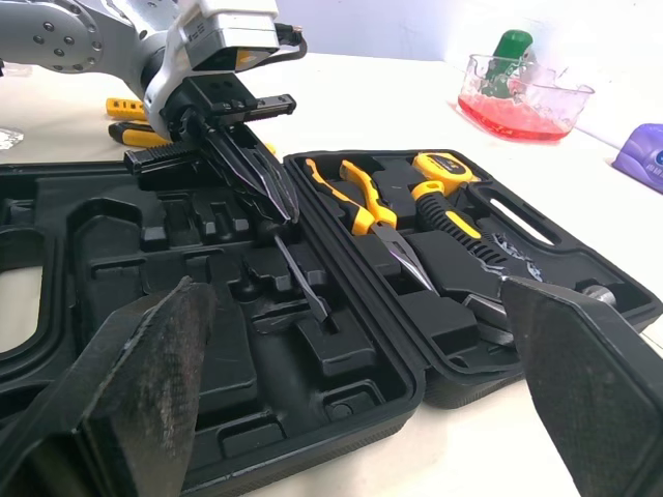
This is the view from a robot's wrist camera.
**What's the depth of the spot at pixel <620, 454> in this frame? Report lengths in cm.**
6.0 cm

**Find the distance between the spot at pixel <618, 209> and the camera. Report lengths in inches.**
17.0 in

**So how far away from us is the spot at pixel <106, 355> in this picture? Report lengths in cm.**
6.1 cm

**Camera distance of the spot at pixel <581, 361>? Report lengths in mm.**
68 mm

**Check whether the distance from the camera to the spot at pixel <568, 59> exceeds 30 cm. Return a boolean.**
true

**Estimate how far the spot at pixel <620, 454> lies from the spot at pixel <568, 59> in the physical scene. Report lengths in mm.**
759 mm

